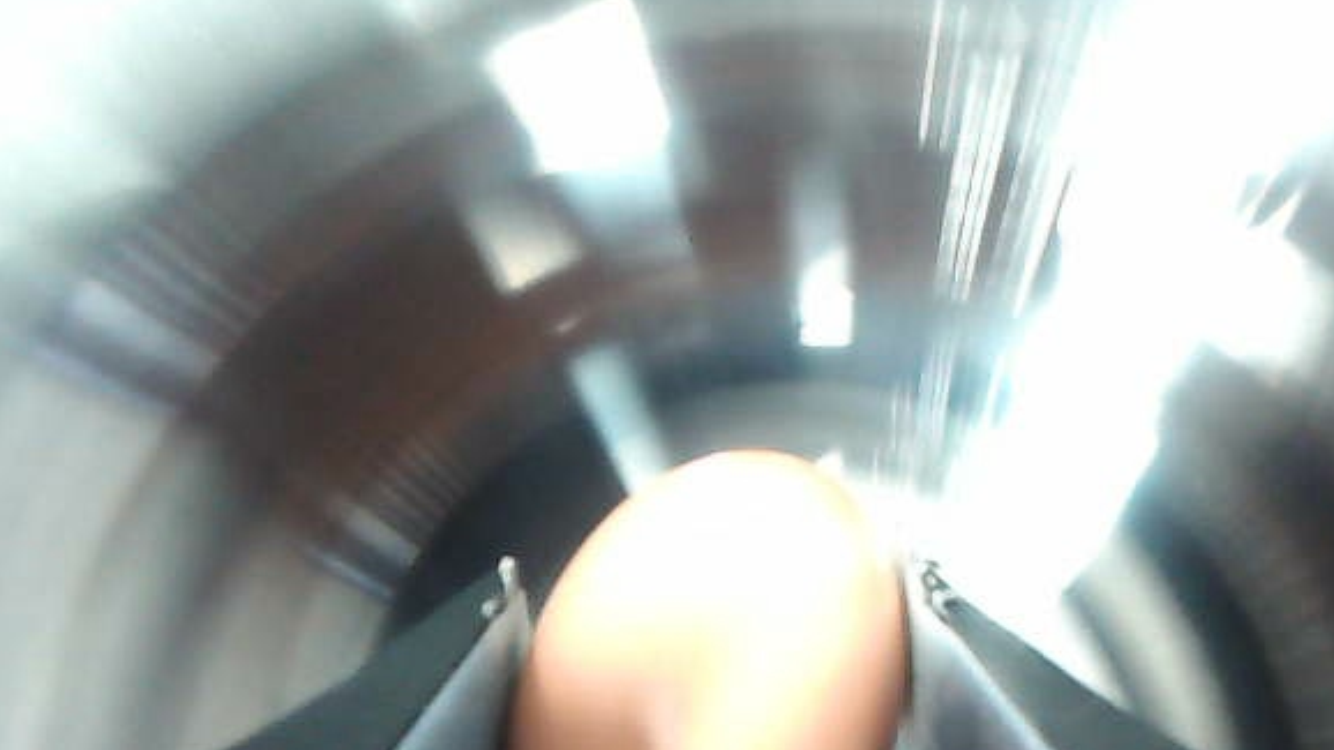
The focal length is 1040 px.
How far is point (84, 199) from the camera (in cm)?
15.8
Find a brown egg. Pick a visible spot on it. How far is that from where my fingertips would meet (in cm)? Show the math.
Where the fingertips would meet: pixel (710, 589), depth ≈ 13.4 cm
Brown egg: pixel (709, 702), depth ≈ 10.3 cm
Forward = object depth − fingertip depth = 10.3 − 13.4 = -3.1 cm
Right of the fingertips ≈ 0.0 cm
Down from the fingertips ≈ 0.5 cm
Distance = √(forward² + right² + down²) = √((-3.1)² + 0.0² + 0.5²) = 3.1 cm
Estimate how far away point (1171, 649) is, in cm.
19.1
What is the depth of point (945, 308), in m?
0.190
